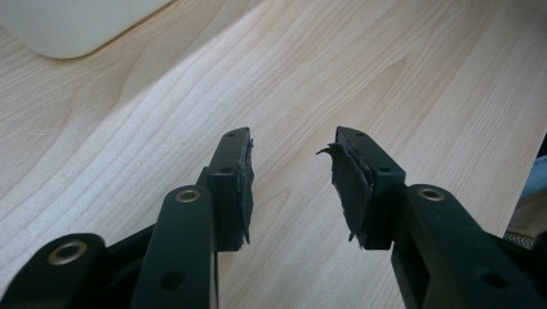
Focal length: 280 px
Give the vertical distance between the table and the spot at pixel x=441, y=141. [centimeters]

0.0

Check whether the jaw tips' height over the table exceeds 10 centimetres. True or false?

False.

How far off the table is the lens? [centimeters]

16.1

